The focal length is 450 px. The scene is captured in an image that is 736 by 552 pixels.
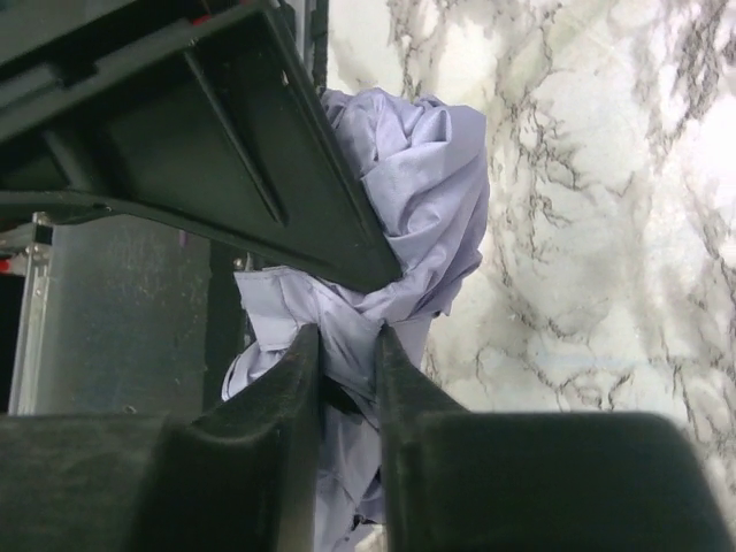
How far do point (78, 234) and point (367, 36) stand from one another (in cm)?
52.4

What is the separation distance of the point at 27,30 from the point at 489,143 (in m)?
0.31

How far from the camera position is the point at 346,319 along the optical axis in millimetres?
134

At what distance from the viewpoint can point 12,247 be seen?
74.7 cm

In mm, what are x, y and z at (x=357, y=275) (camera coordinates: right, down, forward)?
(-4, -1, 132)

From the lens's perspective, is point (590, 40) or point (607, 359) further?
point (590, 40)

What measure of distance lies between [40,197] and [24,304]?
77.6 centimetres

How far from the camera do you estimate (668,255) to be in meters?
0.28

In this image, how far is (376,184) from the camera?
5.06 inches

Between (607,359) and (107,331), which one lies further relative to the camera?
(107,331)

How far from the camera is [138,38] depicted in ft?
0.36

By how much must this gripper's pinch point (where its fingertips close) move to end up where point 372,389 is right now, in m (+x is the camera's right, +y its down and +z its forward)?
(0.006, 0.014, -0.011)

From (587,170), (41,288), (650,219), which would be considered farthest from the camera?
(41,288)

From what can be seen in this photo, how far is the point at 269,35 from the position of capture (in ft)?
0.36

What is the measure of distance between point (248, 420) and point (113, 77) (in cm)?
8.1

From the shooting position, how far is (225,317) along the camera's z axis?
480 mm

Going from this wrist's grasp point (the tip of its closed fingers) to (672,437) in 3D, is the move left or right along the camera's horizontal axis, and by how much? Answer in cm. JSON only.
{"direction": "right", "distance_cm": 2.8}

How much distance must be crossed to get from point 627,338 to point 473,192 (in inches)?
8.25

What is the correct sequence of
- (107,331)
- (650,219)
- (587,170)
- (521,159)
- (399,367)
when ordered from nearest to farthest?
(399,367) → (650,219) → (587,170) → (521,159) → (107,331)

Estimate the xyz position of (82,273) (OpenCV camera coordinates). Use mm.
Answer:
(-421, -8, 652)

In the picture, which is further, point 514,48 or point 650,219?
point 514,48

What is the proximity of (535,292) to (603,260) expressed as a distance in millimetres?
49

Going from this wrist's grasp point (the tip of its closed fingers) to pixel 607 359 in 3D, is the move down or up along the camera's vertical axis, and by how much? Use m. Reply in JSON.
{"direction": "down", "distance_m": 0.033}

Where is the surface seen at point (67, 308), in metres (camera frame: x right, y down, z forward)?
(-0.450, 0.045, 0.661)

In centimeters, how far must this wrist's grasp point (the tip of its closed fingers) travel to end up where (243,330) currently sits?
34.1

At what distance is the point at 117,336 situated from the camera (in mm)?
582

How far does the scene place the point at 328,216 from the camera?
5.05 inches
